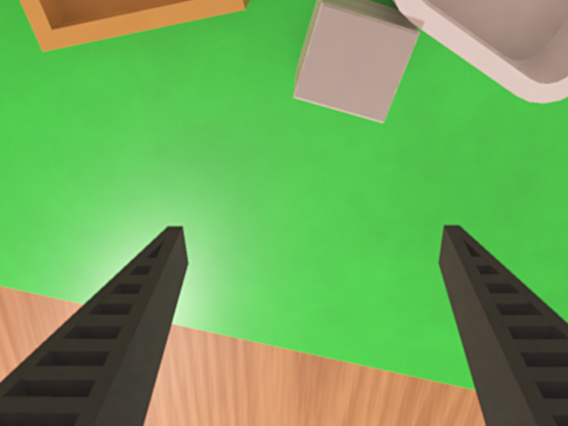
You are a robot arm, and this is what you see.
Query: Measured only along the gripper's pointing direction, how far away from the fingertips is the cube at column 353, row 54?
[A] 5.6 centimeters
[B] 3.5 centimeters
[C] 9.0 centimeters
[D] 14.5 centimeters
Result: A
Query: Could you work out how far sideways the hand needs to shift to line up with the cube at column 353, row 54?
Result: 1.4 centimeters right
